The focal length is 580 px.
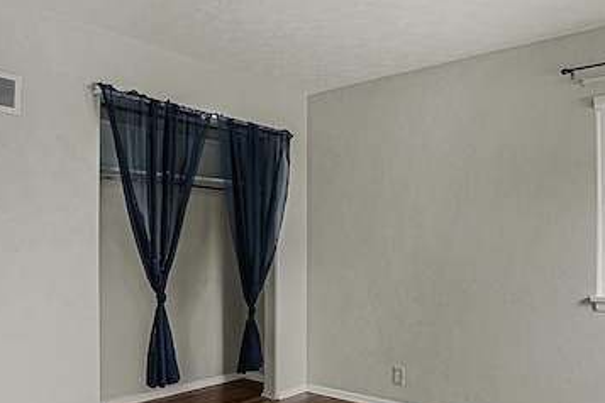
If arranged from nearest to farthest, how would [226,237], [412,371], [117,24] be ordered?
[117,24] < [412,371] < [226,237]

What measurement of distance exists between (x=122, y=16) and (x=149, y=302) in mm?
2283

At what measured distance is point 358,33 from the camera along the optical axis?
3661 millimetres

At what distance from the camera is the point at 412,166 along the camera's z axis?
172 inches

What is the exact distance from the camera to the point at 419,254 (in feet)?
14.0

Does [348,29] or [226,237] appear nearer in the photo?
[348,29]

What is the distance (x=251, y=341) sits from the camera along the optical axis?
4554 millimetres

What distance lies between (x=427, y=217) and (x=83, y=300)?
7.99 feet

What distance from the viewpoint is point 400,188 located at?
441cm

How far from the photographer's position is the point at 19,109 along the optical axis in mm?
3135

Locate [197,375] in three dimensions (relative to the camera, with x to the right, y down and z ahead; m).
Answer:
(-0.94, 1.55, 4.99)

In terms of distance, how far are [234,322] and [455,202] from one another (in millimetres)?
2385

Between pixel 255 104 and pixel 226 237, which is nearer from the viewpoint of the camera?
pixel 255 104

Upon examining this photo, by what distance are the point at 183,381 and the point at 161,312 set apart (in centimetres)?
138

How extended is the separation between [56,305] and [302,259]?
7.24 ft

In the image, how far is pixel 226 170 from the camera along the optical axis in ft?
14.2

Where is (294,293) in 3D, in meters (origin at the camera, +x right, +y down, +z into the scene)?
(-0.07, 0.79, 4.82)

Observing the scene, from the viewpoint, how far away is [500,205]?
3.90m

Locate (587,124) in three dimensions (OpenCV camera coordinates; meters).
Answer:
(1.72, -0.46, 3.58)

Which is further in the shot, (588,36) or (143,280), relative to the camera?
(143,280)

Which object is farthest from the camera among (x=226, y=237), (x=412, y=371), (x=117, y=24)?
(x=226, y=237)

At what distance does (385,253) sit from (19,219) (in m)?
2.60

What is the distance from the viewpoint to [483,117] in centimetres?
401
